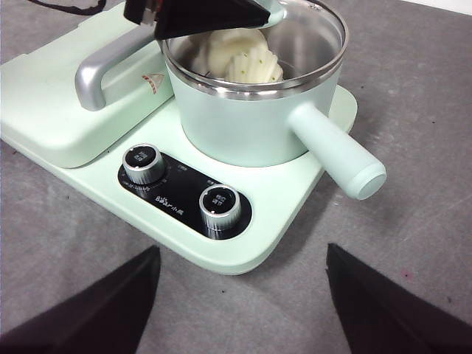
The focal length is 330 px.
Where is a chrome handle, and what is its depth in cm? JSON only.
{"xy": [96, 66], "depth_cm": 29.6}
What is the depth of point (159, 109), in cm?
36.1
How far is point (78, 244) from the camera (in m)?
0.324
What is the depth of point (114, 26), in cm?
41.6
